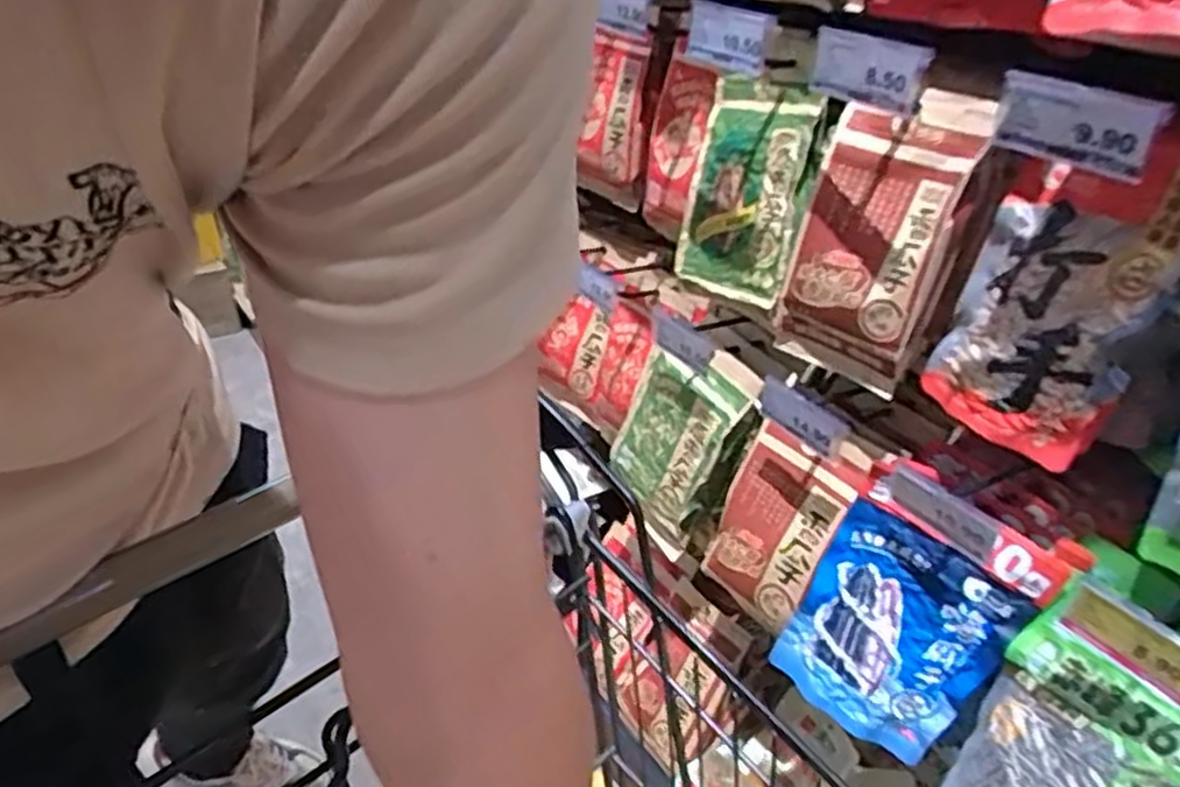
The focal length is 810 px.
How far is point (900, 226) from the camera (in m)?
0.67
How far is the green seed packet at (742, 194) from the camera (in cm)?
81.9
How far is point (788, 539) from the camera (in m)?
0.86
